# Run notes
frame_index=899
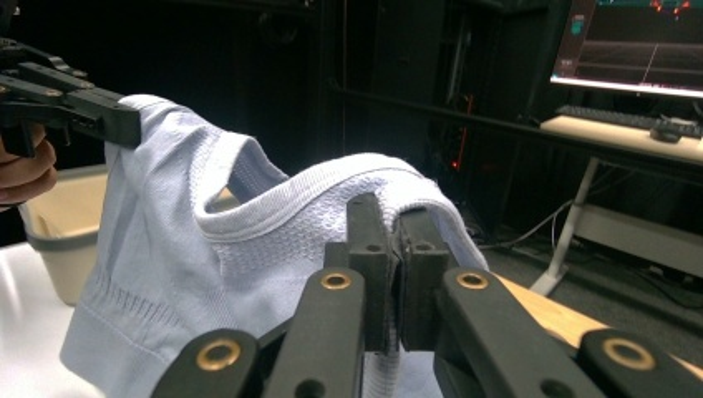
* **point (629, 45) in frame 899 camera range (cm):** 125.5
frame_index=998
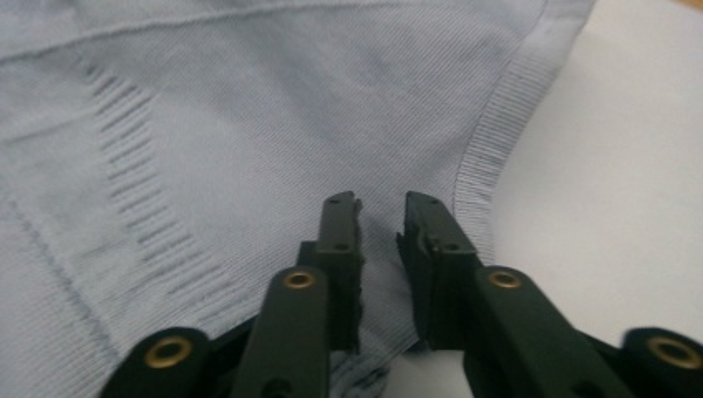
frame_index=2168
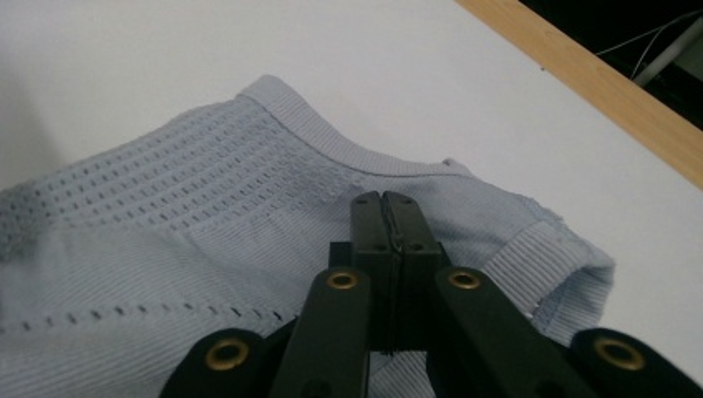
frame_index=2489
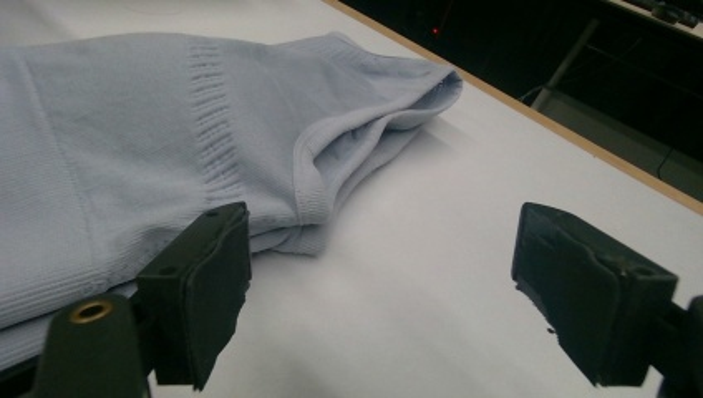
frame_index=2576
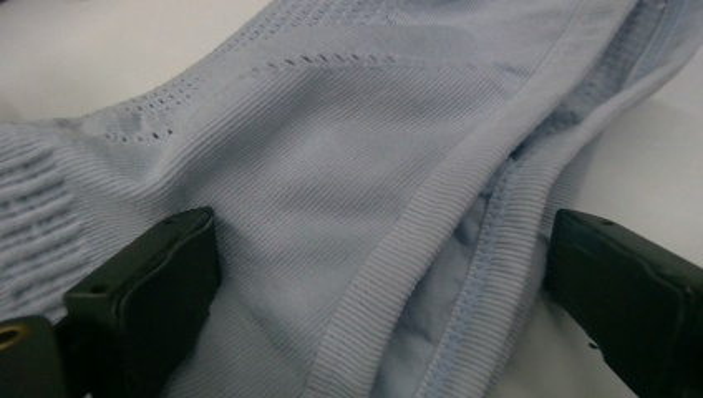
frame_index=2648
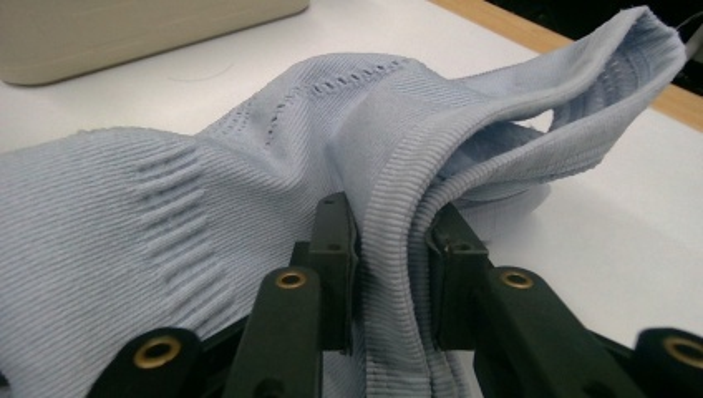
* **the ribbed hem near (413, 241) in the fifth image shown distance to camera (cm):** 7.8
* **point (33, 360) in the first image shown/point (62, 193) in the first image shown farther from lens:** point (62, 193) in the first image shown
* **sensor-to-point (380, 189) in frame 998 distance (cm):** 12.4
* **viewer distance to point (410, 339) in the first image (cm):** 8.2
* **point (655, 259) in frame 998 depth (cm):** 13.2
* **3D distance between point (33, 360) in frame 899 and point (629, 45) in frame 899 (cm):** 170.9
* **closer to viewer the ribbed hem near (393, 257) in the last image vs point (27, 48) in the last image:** ribbed hem near (393, 257) in the last image
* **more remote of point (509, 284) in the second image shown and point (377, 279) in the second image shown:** point (377, 279) in the second image shown
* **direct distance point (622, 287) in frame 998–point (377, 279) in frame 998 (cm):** 9.1
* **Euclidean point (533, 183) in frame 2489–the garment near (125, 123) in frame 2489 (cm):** 27.3
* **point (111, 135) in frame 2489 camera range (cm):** 14.9
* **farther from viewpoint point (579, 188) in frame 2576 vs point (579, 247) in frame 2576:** point (579, 188) in frame 2576
